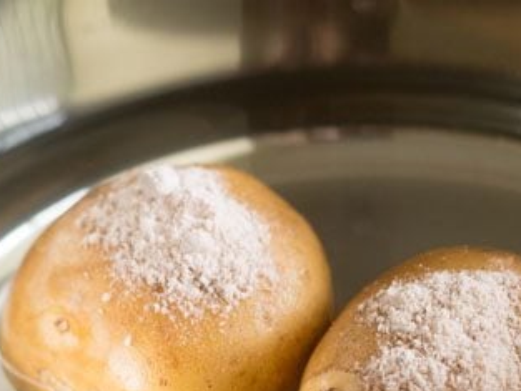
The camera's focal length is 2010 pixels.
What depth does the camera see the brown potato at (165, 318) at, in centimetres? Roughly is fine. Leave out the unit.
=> 42
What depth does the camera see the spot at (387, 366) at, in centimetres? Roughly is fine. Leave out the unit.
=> 41
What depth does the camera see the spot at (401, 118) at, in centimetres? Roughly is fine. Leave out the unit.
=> 54
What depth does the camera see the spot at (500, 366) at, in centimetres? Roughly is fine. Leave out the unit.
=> 41
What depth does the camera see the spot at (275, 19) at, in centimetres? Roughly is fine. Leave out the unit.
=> 54
